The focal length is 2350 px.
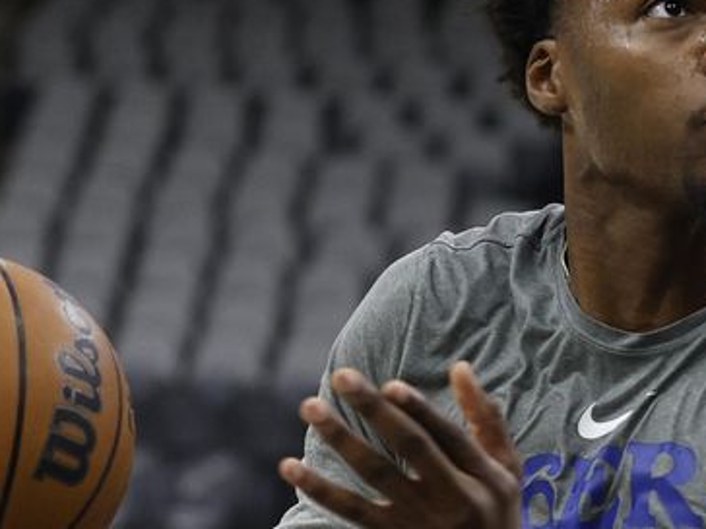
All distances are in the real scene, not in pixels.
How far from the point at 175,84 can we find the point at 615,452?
864 centimetres

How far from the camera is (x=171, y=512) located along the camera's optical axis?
25.2 feet

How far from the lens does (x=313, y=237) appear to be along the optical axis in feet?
30.9

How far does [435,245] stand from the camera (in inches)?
91.2

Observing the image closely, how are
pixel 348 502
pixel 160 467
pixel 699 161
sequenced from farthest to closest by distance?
pixel 160 467 → pixel 699 161 → pixel 348 502

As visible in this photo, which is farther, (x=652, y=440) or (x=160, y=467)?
(x=160, y=467)

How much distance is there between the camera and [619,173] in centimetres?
213

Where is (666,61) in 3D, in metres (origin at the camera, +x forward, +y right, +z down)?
(2.04, 0.27, -0.18)

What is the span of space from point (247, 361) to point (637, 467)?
6.56 meters

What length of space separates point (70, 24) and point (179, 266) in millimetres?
2452

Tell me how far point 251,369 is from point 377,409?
6979mm

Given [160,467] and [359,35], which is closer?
[160,467]

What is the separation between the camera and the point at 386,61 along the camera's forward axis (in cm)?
1086

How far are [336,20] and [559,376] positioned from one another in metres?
9.08

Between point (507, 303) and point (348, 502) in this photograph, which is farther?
point (507, 303)

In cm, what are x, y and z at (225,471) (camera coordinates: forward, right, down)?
(776, -41, 68)

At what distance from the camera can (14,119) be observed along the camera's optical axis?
1101 centimetres

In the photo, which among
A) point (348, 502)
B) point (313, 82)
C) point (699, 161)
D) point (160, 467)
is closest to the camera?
point (348, 502)

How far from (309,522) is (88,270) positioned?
6774 millimetres

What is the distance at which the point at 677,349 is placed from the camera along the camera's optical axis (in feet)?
6.94

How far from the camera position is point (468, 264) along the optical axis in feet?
7.55

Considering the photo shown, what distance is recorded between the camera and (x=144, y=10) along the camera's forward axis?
36.8 feet

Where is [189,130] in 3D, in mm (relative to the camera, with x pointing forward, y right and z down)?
(10157, -705, -576)
